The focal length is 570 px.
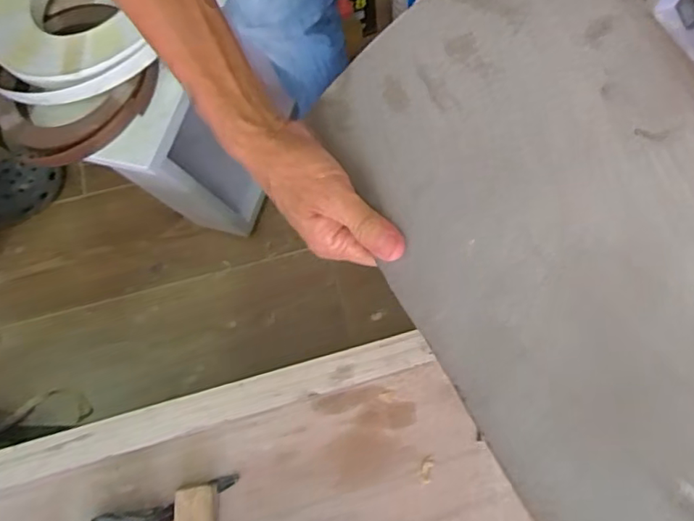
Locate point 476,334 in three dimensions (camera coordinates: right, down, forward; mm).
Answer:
(80, 45, 347)

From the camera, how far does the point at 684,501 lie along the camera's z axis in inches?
12.07

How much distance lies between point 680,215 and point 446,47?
19.1cm

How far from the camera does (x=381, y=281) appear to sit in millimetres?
1031

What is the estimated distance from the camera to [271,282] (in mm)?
1032

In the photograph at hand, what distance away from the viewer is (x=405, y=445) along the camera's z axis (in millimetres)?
603

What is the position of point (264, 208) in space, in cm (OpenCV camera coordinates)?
(-14.3, -9.5, 104.3)

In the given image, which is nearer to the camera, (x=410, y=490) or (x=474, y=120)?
(x=474, y=120)

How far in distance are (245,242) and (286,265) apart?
0.296ft

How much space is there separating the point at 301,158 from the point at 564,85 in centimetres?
18.0

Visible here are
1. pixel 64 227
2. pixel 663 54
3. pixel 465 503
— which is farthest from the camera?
pixel 64 227

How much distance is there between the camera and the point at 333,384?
580mm

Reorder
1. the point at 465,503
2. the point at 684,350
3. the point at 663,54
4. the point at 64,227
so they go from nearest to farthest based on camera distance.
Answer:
the point at 684,350
the point at 663,54
the point at 465,503
the point at 64,227

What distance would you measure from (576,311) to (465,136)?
0.132 m

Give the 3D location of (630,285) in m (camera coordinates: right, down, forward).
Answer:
(0.169, 0.015, 0.327)

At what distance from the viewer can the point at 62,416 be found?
39.79 inches

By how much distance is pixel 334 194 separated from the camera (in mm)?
373

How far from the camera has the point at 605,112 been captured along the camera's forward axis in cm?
35.1

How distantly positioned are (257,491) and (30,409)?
0.586 meters

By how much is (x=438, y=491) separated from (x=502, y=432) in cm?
29.2

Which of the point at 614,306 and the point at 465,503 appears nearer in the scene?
the point at 614,306

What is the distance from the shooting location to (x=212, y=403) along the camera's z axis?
0.589 metres

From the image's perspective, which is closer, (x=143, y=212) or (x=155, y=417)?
(x=155, y=417)
